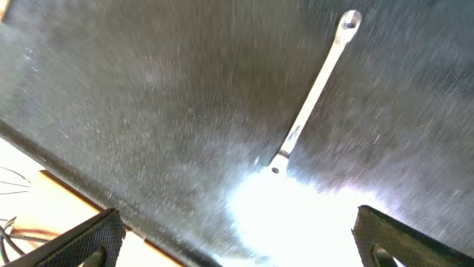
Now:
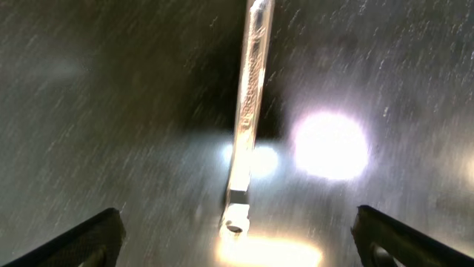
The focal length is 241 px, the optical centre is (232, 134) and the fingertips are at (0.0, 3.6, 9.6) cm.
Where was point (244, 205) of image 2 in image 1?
[286, 159]
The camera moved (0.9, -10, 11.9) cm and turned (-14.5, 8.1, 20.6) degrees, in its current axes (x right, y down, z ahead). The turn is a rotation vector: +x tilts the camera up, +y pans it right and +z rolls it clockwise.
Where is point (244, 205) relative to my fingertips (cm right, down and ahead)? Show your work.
In image 1: (286, 159)
Lens distortion: small
With the camera's turn undone = (286, 159) rotated by (14.5, -8.1, -20.6) degrees = (247, 84)
Disparity in y = 84 - 205 = -121 px
Pixels from centre = 84 - 134 = -50 px
Depth = (focal length * move down - pixels from centre * move ahead) / disparity = (241 * (-10) - (-50) * 11.9) / (-121) = (-2410 - (-595)) / (-121) = -1815 / (-121) = 15.0 cm
Right of the camera = (x - centre x) * depth / focal length = (244 - 232) * 15.0 / 241 = 0.7 cm
Down from the camera = (y - centre y) * depth / focal length = (205 - 134) * 15.0 / 241 = 4.4 cm
Offset = (right, down, depth) - fingertips = (0.7, 4.4, 15.0) - (0.0, 3.6, 9.6) = (0.7, 0.8, 5.4) cm
If I closed now, would that point be between the fingertips? no
